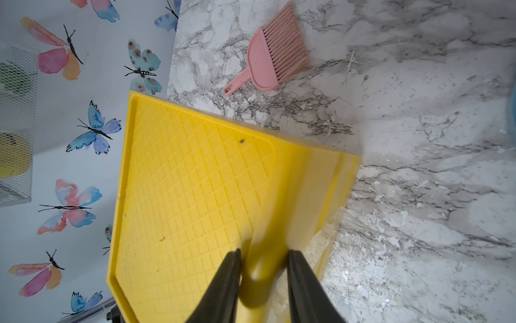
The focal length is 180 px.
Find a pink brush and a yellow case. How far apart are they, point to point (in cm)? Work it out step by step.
Pink brush: pixel (276, 51), depth: about 33.2 cm
Yellow case: pixel (224, 184), depth: about 10.1 cm
Offset across the image: about 20.6 cm
Depth offset = 33.2 - 10.1 = 23.1 cm
Straight-line distance = sqrt(offset across the image^2 + depth offset^2) = sqrt(20.6^2 + 23.1^2) = 31.0 cm
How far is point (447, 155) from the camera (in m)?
0.21
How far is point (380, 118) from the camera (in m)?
0.25
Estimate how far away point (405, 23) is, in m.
0.23
